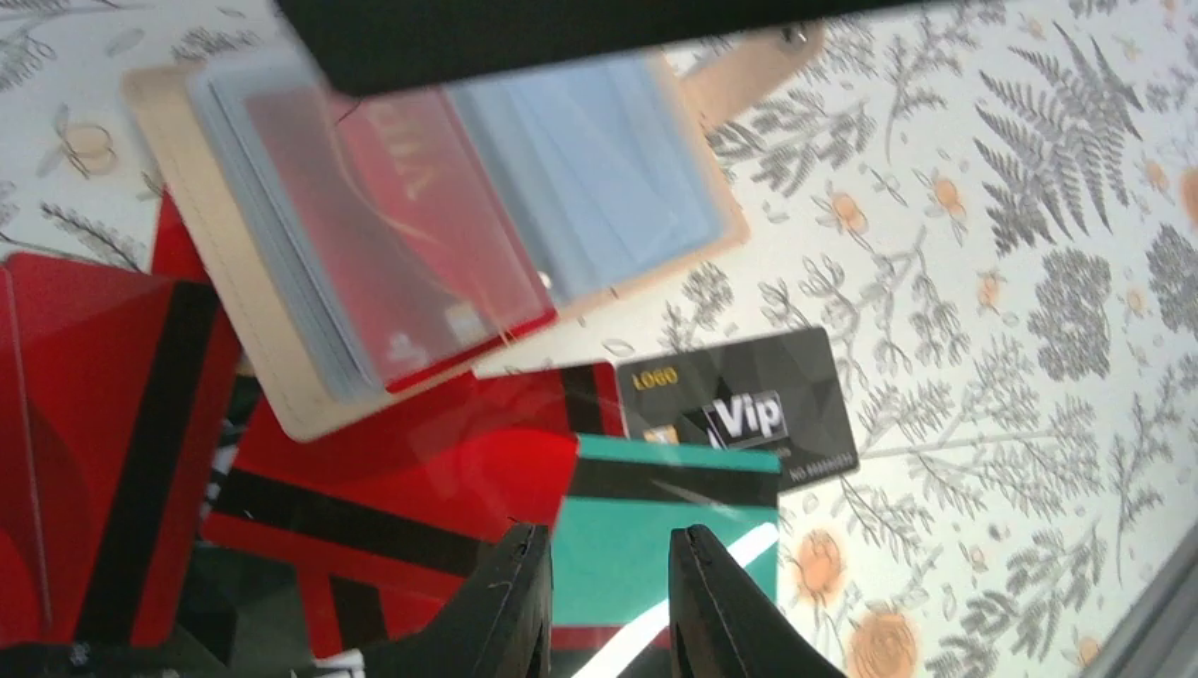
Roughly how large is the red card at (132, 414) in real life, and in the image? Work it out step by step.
Real size ~ 9.0 cm
Edges: (119, 270), (154, 643)
Size in the image = sqrt((154 - 119)**2 + (643 - 270)**2) = 375 px
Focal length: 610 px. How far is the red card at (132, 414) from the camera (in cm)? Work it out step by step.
Depth = focal length * real size / size in the image = 610 * 9.0 / 375 = 14.6 cm
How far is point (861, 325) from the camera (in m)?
0.233
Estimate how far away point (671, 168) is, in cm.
21.4
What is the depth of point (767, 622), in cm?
6.2
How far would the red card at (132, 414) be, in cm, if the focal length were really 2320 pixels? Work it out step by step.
Depth = focal length * real size / size in the image = 2320 * 9.0 / 375 = 55.7 cm
